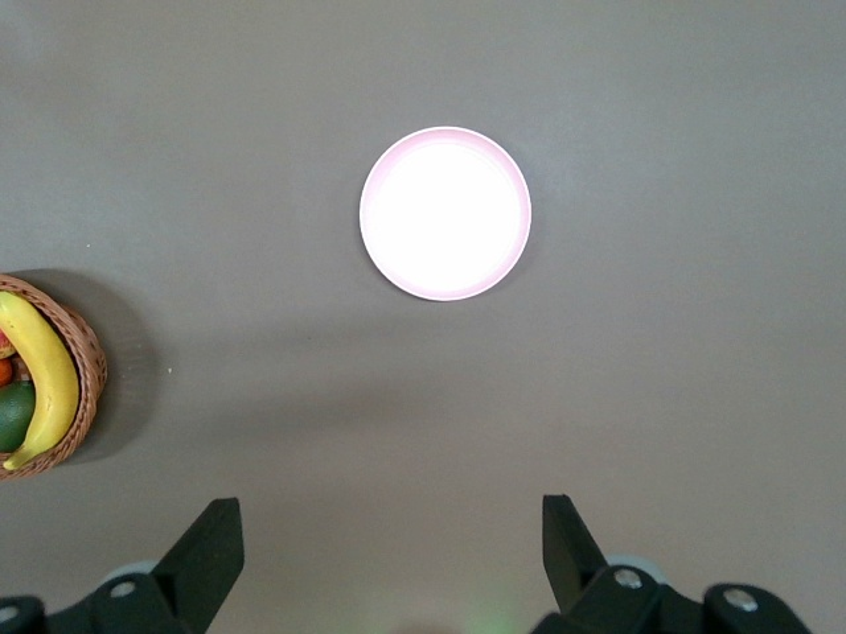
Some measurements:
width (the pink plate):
0.197 metres.
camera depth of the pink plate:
0.596 metres.
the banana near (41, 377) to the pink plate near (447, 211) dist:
0.496 metres.
